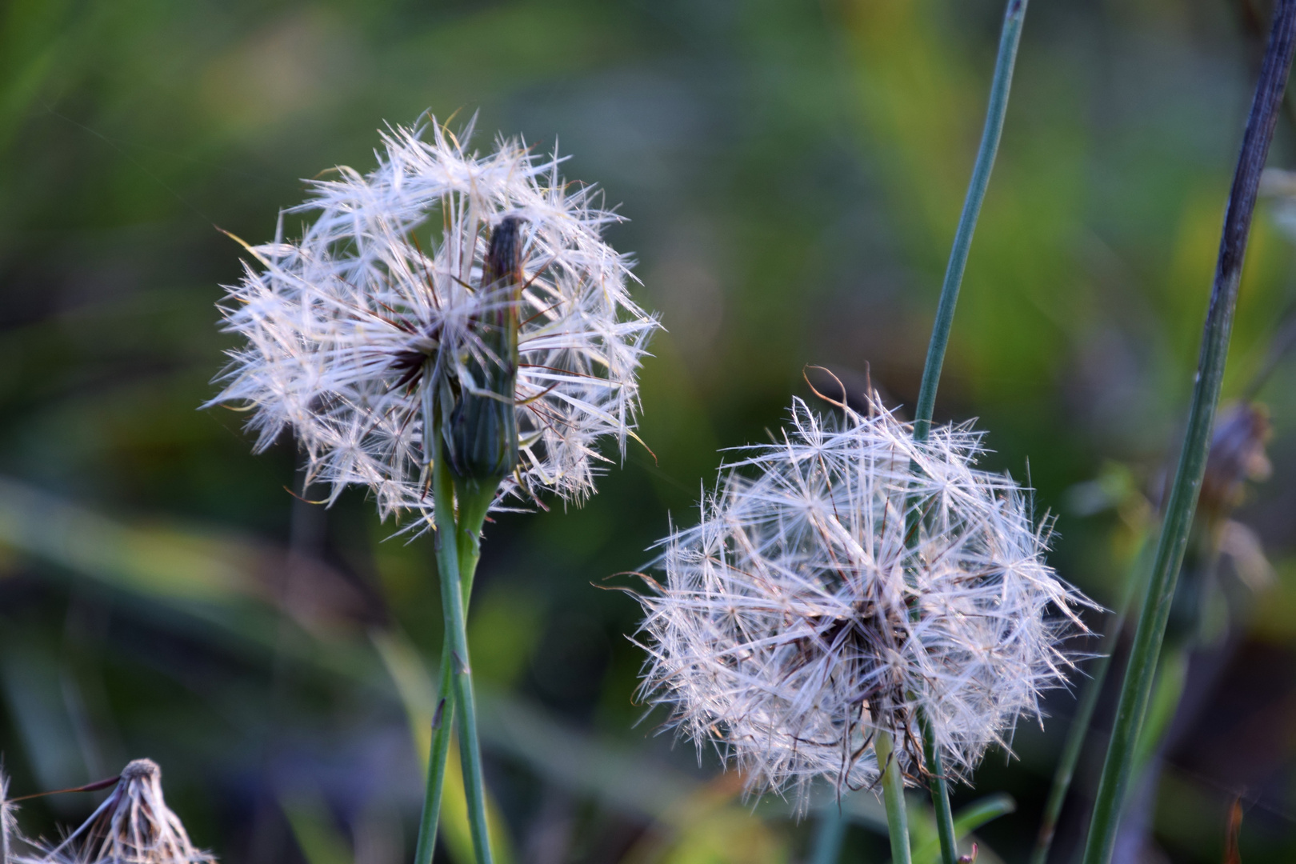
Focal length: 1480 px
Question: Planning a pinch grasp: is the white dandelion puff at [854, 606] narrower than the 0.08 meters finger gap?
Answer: Yes

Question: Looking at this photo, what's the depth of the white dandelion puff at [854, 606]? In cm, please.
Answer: Approx. 13.4 centimeters

